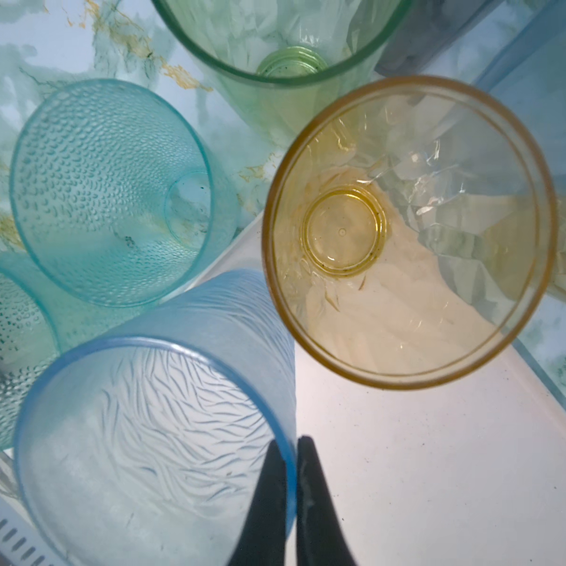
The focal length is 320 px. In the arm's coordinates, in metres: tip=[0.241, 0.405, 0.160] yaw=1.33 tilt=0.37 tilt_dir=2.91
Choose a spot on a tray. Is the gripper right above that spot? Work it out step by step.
Tray: at (445, 466)
Going straight down, the gripper lands at: (279, 326)
Gap right in the image: about 0.133 m
Gap up in the image: about -0.105 m
Image right, in the arm's axes = (cos(yaw), sin(yaw)) = (cos(1.33), sin(1.33)) = (0.238, 0.971)
Image up, in the arm's axes = (-sin(yaw), cos(yaw)) = (-0.971, 0.238)
Move = gap right * image right + gap up * image up = 0.133 * (0.238, 0.971) + (-0.105) * (-0.971, 0.238) = (0.134, 0.104) m
New position = tip + move = (0.241, 0.405) + (0.134, 0.104) = (0.375, 0.509) m
Distance to move = sqrt(0.134^2 + 0.104^2) = 0.170 m
Lined up (within 0.02 m)? 0.170 >= 0.02, so no
